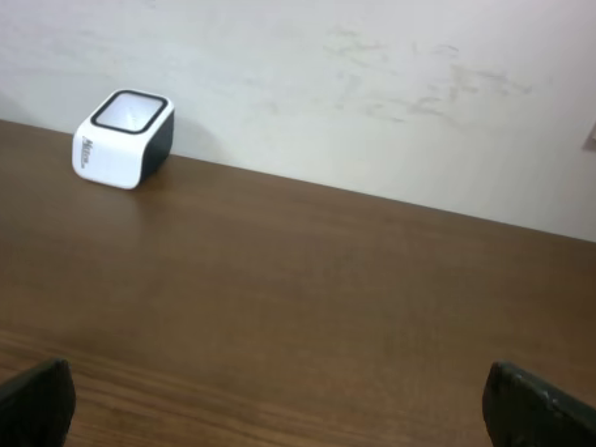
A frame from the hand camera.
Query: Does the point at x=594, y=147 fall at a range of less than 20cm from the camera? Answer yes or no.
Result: No.
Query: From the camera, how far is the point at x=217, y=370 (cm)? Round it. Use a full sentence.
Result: The point at x=217, y=370 is at a depth of 30cm.
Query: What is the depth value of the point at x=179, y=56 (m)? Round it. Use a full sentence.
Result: The point at x=179, y=56 sits 0.56m from the camera.
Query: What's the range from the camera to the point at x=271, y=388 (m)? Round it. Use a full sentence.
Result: The z-distance from the camera to the point at x=271, y=388 is 0.30m.
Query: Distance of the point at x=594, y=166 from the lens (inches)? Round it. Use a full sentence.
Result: Relative to the camera, the point at x=594, y=166 sits at a depth of 23in.
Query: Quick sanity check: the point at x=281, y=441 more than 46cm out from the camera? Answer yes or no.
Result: No.
